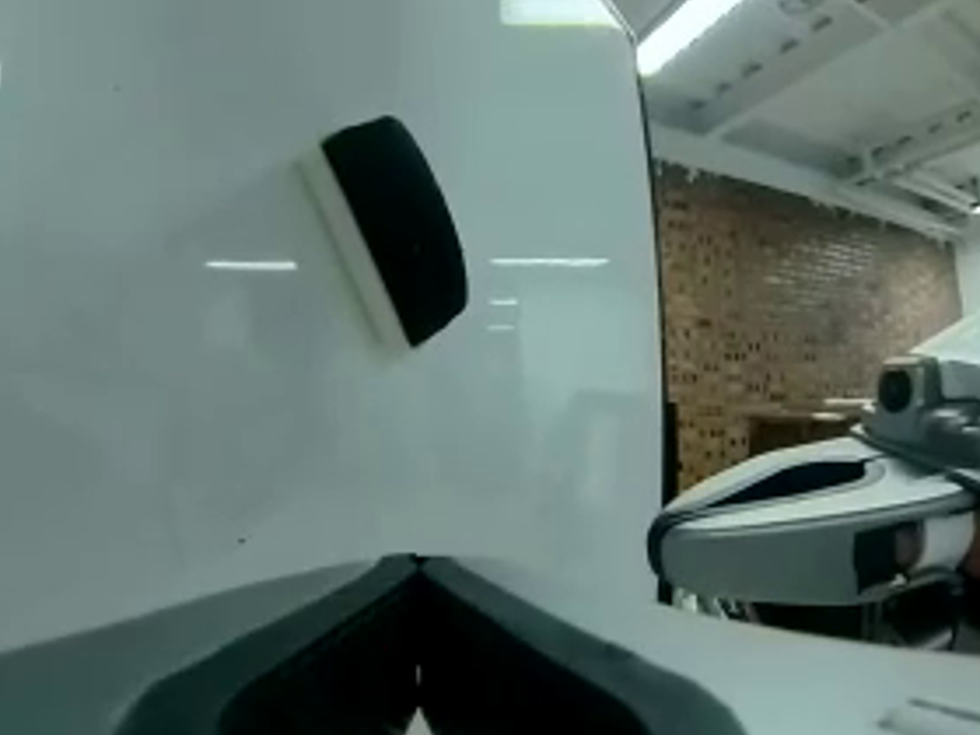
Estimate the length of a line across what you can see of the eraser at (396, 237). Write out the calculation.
Real size ≈ 12.4 cm
Edge pixels: (344, 127), (440, 330)
Size in the image = sqrt((440 - 344)^2 + (330 - 127)^2) = 225 px
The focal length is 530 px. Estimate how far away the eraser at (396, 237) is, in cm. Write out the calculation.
Distance = focal length * real size / size in the image = 530 * 12.4 / 225 = 29.2 cm
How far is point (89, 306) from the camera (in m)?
0.178
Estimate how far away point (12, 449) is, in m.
0.152
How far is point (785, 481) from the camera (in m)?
0.174
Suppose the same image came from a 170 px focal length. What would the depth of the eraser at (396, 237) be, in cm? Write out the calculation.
Distance = focal length * real size / size in the image = 170 * 12.4 / 225 = 9.4 cm
